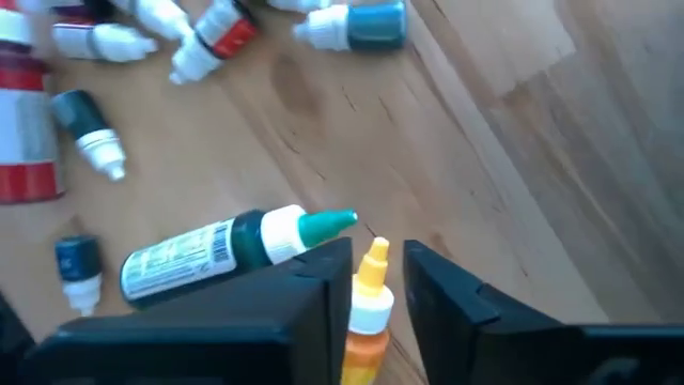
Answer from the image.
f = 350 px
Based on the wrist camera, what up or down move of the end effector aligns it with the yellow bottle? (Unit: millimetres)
29 millimeters down relative to the gripper axis.
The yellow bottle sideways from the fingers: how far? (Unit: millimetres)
2 millimeters to the left.
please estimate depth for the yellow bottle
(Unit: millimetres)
Maybe 136 millimeters.
